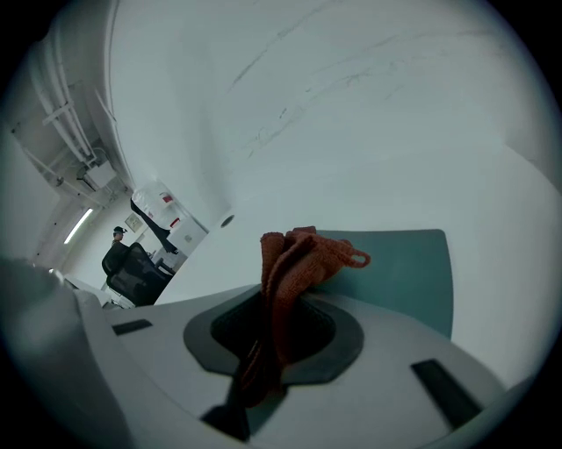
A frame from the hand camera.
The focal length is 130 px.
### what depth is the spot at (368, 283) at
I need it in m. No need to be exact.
The camera is 0.09 m from the spot at (368, 283).

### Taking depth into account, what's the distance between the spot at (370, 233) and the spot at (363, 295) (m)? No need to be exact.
Close to 0.07 m.

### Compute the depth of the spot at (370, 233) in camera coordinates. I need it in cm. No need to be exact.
I'd say 12 cm.

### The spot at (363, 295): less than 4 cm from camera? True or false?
false

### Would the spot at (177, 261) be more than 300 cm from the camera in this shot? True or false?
false

